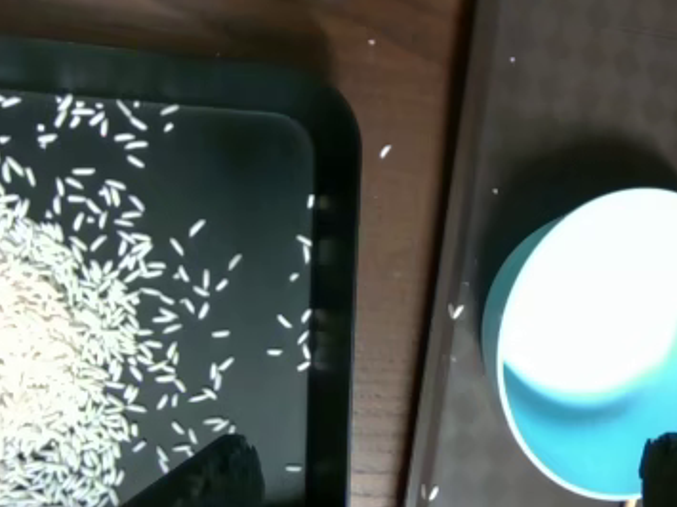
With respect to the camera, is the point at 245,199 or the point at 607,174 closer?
the point at 245,199

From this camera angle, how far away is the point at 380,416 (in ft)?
0.84

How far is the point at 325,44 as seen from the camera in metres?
0.24

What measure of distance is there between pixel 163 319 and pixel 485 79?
156mm

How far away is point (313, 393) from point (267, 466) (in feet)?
0.11

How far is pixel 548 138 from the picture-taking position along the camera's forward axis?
256 millimetres

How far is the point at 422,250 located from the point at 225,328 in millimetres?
82

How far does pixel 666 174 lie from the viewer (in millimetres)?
267

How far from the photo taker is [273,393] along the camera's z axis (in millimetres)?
246

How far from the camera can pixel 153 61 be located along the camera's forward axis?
20.5 centimetres

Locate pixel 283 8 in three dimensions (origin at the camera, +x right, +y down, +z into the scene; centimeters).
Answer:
(-2.0, -9.1, 23.7)

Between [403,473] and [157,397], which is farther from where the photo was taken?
[403,473]

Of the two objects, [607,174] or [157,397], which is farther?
[607,174]

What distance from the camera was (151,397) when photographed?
238 mm

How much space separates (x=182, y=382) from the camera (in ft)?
0.79

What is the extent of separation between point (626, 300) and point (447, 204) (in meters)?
0.09

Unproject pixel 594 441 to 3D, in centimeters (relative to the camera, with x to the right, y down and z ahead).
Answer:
(11.0, 8.1, 25.3)

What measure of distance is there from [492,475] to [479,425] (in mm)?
24

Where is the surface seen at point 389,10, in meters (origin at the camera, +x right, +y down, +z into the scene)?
(0.021, -0.096, 0.243)

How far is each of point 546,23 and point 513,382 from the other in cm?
15.4

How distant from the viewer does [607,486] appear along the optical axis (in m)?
0.23
